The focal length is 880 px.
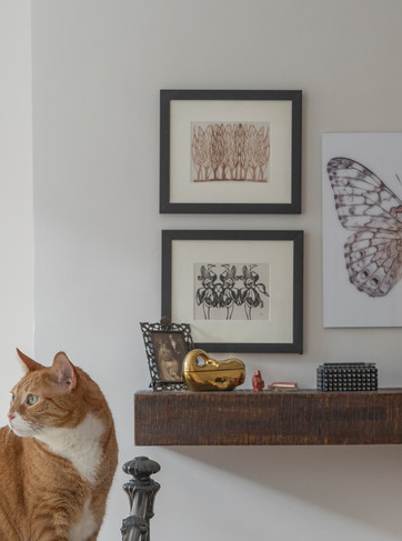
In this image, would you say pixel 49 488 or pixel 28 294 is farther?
pixel 28 294

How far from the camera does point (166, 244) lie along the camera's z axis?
2.73 metres

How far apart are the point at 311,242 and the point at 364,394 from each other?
55cm

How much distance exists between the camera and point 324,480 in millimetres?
2707

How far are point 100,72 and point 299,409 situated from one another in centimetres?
120

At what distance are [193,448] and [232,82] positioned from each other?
114 cm

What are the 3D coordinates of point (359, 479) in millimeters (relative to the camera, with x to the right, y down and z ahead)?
(495, 651, 2713)

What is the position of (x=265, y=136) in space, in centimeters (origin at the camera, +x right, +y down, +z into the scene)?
(20, -41, 278)

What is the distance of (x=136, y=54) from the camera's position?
110 inches

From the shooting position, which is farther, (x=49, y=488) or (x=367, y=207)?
(x=367, y=207)

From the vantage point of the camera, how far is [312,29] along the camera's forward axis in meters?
2.81

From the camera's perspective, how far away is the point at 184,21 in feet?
9.22

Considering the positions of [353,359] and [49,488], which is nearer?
[49,488]

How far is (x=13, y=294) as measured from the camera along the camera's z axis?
2989 millimetres

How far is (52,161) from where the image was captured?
109 inches

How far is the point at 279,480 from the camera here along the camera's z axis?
2.70 metres

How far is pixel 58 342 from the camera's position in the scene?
2.71 m

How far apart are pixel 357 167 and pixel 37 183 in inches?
38.7

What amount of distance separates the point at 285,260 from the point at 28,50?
115 cm

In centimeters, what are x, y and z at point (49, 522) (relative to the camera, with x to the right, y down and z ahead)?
(-27, 45, 153)

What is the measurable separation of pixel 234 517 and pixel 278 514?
14cm
